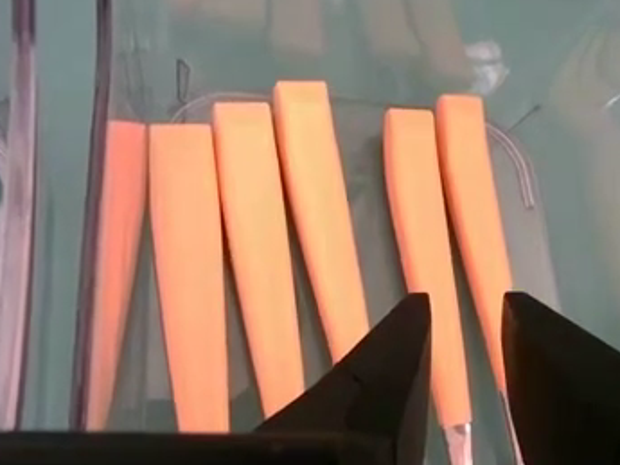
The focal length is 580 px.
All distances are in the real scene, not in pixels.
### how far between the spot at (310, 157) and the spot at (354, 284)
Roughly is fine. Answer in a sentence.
It comes to 4 cm.

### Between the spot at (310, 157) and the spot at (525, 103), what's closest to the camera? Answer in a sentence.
The spot at (310, 157) is in front.

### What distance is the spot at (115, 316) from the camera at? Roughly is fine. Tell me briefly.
18 cm.

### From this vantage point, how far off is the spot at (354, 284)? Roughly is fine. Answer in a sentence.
The camera is 19 cm from the spot at (354, 284).

